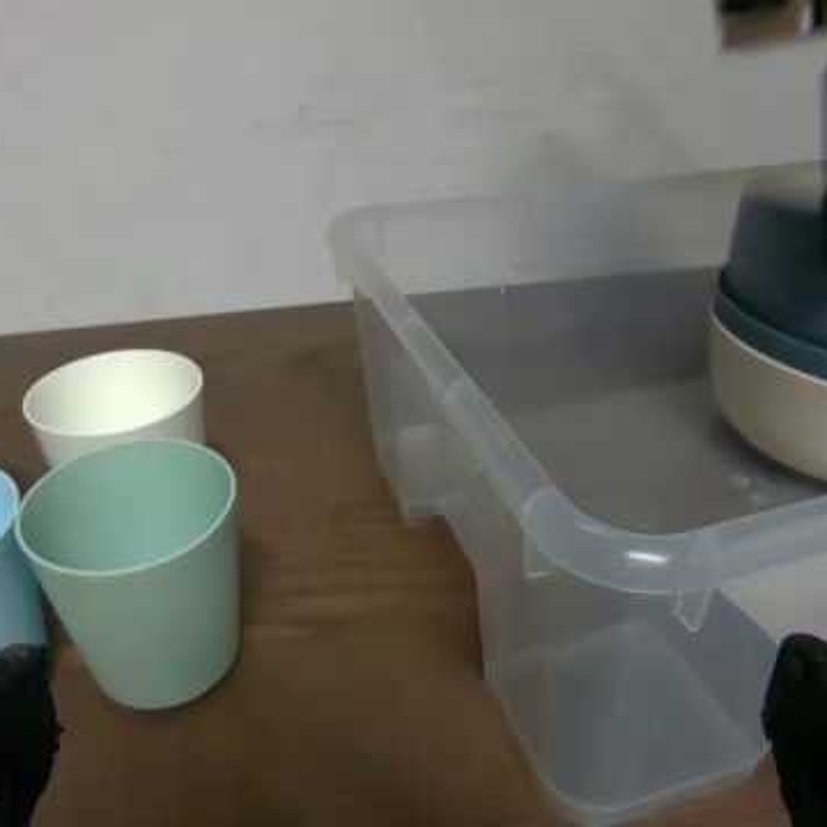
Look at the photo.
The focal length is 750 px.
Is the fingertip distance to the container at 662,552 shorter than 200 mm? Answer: Yes
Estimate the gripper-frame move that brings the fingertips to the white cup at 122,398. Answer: 133 mm left, 81 mm down, 260 mm forward
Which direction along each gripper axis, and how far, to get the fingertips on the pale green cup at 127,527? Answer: 111 mm left, 106 mm down, 187 mm forward
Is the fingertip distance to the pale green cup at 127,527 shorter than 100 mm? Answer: No
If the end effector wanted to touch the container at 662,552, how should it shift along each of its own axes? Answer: 59 mm right, 26 mm down, 62 mm forward
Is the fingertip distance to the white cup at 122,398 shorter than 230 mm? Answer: No
